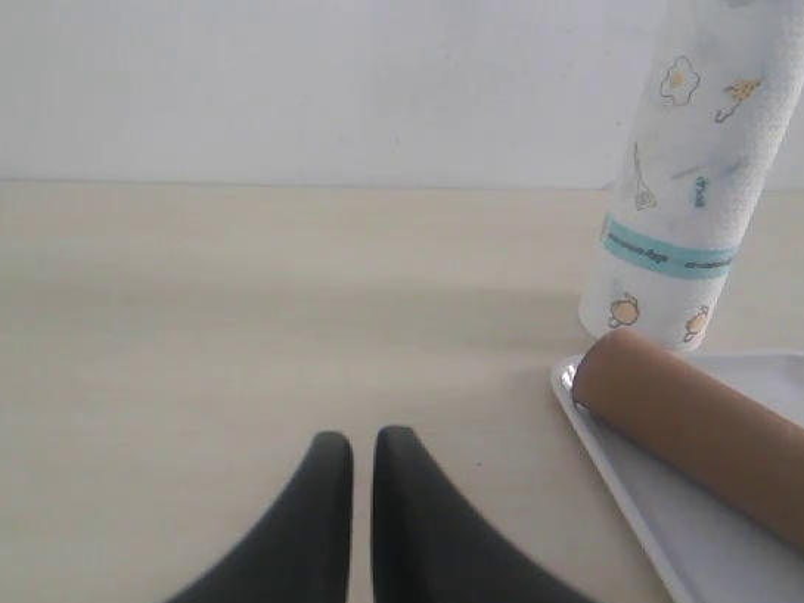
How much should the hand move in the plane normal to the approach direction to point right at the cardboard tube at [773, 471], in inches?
7.2 in right, 4.2 in down
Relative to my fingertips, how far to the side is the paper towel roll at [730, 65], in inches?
7.4 in right
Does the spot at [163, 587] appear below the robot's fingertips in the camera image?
yes
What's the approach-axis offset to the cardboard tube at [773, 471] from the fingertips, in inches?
around 7.2 in
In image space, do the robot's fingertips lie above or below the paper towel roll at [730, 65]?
below
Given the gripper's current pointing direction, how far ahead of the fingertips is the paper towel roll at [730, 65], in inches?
around 11.9 in
